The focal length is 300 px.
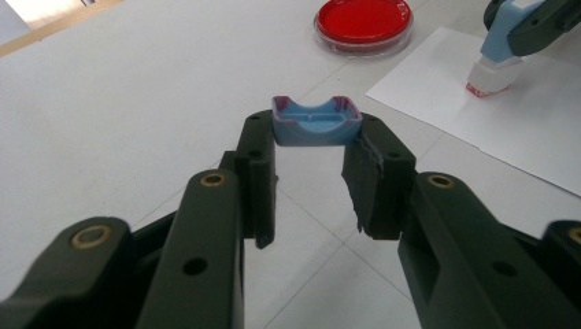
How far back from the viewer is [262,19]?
0.288 meters

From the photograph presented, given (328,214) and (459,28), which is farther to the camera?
(459,28)

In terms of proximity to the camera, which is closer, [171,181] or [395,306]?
[395,306]

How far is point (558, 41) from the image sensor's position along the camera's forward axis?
0.710 ft

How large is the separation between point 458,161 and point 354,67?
10.5 centimetres

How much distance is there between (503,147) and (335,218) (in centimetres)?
10.6

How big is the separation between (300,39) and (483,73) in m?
0.145

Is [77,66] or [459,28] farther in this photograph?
[77,66]

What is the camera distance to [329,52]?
0.243 meters

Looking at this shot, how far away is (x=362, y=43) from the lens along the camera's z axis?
22.4 centimetres

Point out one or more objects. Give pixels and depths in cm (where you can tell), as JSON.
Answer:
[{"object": "small blue cap", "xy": [317, 122]}, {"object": "sheet", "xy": [507, 130], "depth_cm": 17.5}, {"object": "red dish", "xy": [363, 17], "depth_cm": 24.6}]

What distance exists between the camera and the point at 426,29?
24.6 centimetres

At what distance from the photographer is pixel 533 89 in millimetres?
192

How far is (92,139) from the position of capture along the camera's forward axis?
0.215 m

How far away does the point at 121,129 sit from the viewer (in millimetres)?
217

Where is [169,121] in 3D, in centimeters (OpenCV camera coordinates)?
(-8.9, -3.2, 21.6)

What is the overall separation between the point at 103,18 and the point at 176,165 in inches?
10.27

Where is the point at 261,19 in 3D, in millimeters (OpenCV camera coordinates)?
(-29, -141, 289)
